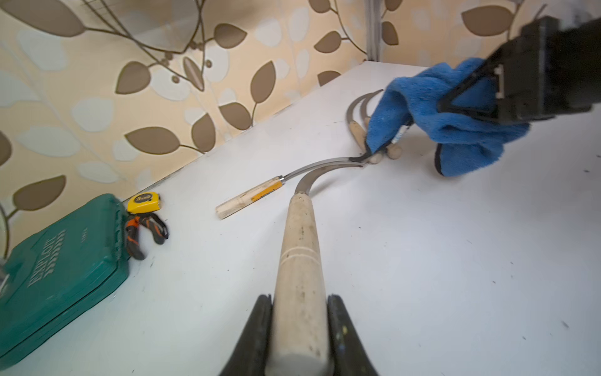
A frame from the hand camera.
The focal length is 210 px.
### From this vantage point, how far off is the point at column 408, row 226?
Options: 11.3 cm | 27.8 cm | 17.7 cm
27.8 cm

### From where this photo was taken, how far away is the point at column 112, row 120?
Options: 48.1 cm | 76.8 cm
48.1 cm

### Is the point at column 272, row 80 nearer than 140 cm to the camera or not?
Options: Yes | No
Yes

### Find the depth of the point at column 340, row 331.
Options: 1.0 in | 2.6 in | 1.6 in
2.6 in

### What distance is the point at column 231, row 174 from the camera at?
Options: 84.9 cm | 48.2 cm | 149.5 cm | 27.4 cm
48.2 cm

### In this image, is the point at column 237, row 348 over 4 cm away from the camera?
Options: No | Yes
Yes

